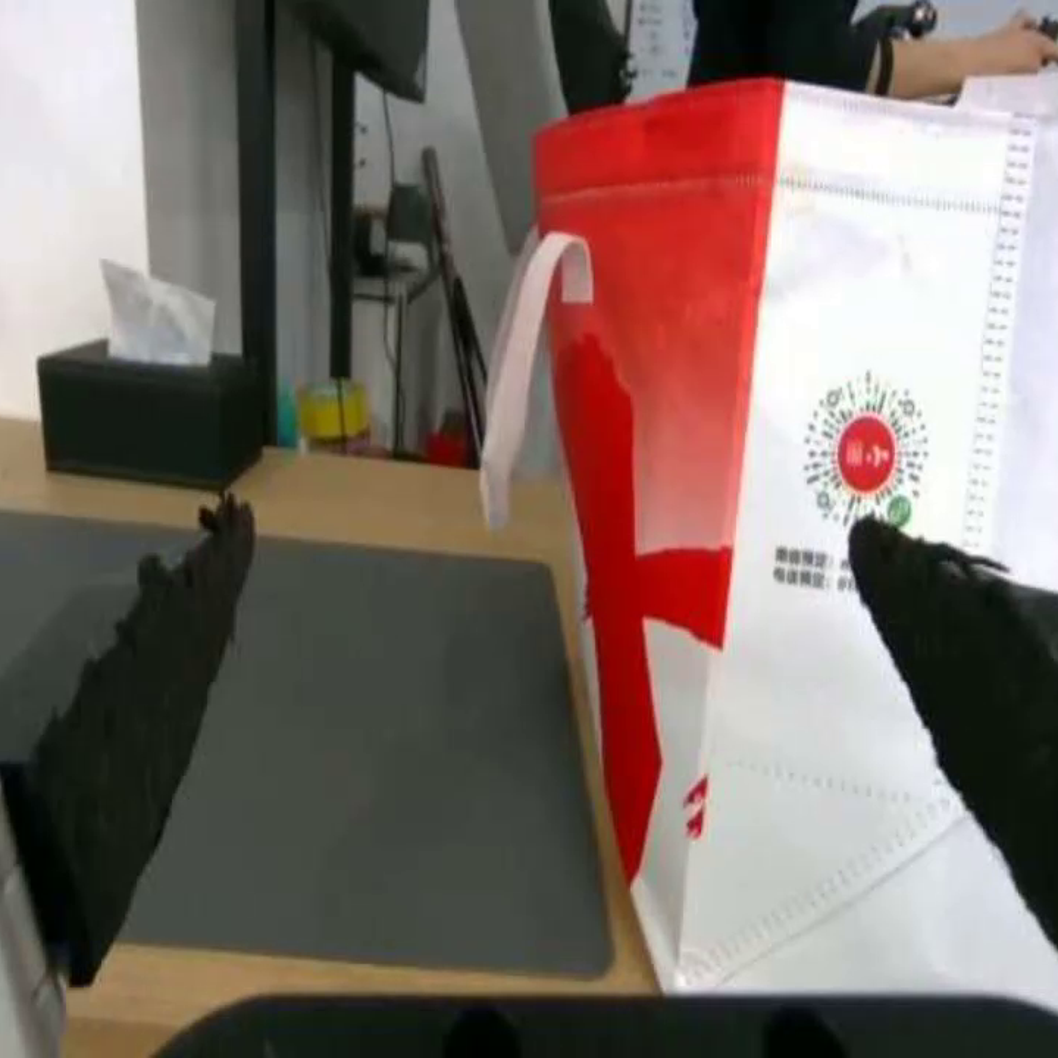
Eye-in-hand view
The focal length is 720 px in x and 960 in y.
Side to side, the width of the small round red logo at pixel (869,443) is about 22 mm.
